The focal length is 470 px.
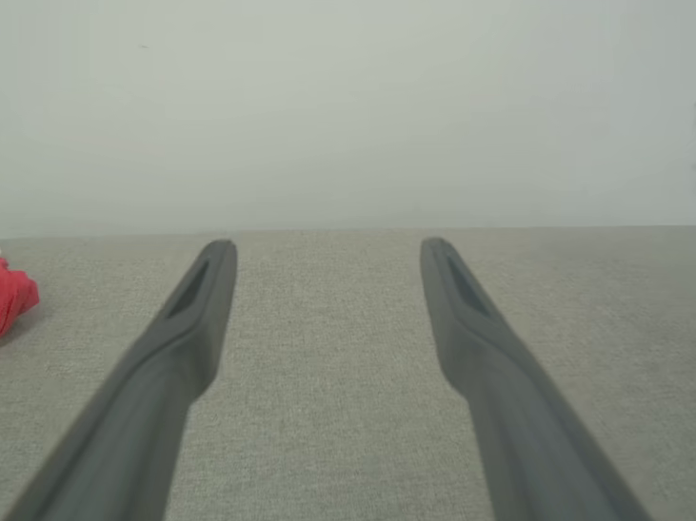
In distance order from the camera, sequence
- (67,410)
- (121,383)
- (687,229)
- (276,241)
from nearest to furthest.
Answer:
(121,383), (67,410), (276,241), (687,229)

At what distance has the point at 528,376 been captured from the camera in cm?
7.0

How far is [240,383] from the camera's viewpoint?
28.8 cm

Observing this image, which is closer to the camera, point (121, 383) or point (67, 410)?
point (121, 383)

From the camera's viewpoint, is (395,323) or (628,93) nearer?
(395,323)

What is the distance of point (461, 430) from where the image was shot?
0.270 m

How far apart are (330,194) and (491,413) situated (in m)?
0.607

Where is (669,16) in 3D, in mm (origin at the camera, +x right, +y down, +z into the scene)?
(445, -337, 602)

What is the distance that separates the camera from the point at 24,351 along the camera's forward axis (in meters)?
0.303

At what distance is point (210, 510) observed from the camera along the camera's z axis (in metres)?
0.226

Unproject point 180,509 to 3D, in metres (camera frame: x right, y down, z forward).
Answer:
(-0.079, 0.117, 0.224)

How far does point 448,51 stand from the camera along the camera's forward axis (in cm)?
58.6

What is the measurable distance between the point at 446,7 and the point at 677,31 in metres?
0.346

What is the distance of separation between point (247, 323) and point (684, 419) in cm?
28.7

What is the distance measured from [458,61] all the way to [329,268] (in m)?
0.365

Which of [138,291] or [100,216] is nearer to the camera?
[138,291]

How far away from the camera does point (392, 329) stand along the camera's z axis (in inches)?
13.39

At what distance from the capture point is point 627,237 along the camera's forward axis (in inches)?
20.44

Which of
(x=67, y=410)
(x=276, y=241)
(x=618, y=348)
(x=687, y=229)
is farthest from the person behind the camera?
(x=687, y=229)

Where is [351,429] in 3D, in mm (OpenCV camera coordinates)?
(2, 94, 267)

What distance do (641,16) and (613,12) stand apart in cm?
4.4

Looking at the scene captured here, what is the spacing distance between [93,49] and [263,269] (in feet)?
1.195

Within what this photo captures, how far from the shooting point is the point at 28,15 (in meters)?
0.495
